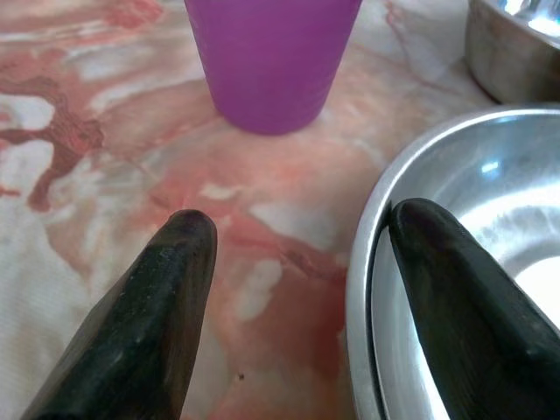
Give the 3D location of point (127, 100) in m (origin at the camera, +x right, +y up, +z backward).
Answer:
(-0.077, 0.055, -0.177)

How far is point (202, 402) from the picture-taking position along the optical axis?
0.102m

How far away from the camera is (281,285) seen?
0.408 ft

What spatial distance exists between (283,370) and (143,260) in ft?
0.197

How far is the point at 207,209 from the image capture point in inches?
5.58

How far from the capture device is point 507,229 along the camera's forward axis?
0.135 meters

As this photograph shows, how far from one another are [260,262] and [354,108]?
100mm

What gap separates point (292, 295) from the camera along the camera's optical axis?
0.123m

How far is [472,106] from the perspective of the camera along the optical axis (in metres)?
0.189

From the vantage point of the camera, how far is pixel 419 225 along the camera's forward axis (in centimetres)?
8.4

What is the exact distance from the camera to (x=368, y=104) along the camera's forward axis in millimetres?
184

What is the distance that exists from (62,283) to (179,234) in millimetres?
74

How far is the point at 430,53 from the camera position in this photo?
216 millimetres

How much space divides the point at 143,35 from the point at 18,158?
10.7 centimetres

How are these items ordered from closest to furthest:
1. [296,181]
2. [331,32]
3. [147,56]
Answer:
[331,32], [296,181], [147,56]

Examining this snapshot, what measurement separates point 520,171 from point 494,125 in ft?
0.079

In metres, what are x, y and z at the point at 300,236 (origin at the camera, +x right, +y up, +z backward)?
(0.008, -0.011, -0.136)

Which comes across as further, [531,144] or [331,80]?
[331,80]

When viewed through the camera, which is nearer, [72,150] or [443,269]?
[443,269]

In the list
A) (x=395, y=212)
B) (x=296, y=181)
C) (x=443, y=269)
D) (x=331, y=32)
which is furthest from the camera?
(x=296, y=181)

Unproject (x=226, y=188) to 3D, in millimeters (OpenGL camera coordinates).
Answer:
(-23, 8, -148)

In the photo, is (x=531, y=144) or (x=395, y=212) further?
(x=531, y=144)
